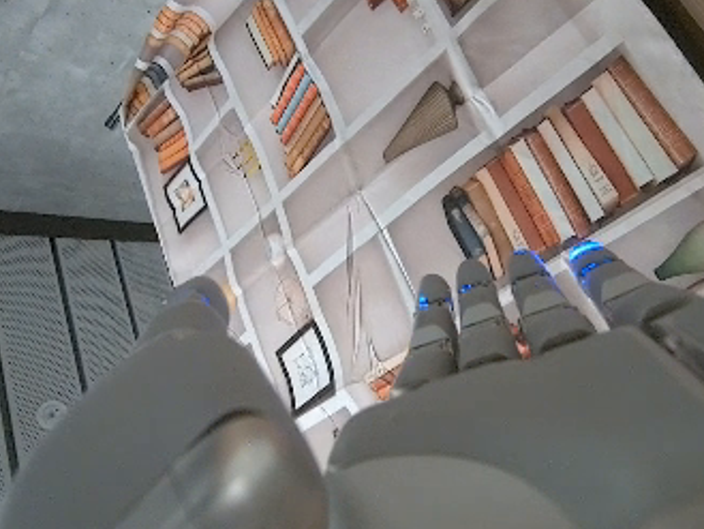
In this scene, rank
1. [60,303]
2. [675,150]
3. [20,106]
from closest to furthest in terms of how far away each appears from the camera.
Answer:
[675,150] → [20,106] → [60,303]

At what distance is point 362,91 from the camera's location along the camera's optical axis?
713 mm

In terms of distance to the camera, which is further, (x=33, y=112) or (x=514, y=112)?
(x=33, y=112)

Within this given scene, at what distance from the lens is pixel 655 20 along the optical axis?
1.582 ft

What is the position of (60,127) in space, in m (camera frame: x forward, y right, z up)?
(1.283, -0.789, 0.344)

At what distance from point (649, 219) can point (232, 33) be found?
74.0 centimetres

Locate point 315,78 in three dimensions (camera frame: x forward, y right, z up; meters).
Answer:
(0.757, -0.059, 0.278)

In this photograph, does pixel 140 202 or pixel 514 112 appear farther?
pixel 140 202

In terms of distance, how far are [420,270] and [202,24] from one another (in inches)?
25.23

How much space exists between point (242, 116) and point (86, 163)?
871 mm

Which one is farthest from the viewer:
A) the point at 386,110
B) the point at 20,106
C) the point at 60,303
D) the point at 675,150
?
the point at 60,303

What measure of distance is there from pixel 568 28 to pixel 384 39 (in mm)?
265

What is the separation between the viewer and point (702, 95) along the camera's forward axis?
0.458m

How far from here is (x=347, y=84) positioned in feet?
2.386

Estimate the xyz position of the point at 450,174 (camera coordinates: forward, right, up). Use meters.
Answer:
(0.616, 0.129, 0.109)

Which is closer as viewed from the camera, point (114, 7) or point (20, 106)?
point (114, 7)

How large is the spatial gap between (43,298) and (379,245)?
48.45 inches

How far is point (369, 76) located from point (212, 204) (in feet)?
1.208

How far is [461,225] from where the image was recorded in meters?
0.606

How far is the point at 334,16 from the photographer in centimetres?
73.5

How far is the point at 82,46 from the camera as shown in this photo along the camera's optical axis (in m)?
1.100

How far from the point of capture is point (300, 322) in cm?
75.3

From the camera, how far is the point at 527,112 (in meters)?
0.560
